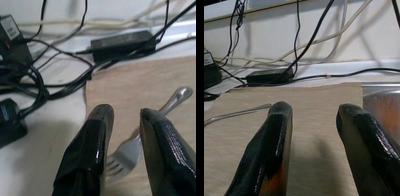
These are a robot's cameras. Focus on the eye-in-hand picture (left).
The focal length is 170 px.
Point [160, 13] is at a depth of 33.9 cm.
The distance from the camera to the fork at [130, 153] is 17.7 cm.
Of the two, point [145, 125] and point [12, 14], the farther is point [12, 14].
